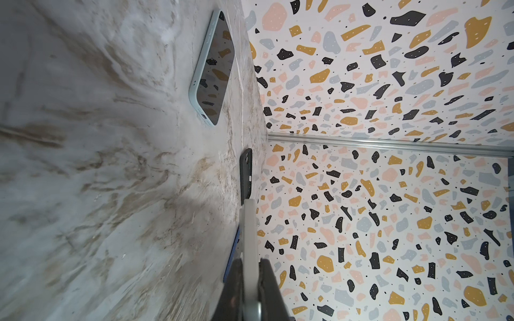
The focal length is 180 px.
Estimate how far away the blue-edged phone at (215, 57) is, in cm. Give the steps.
Actual size: about 15.3 cm
Edges: (201, 115), (225, 18)
Size in the image = sqrt((225 - 201)^2 + (115 - 18)^2) = 100 px
Depth = focal length * actual size / size in the image = 180 * 15.3 / 100 = 27.5 cm
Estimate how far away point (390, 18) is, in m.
0.39
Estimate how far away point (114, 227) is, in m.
0.15
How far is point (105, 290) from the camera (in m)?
0.15
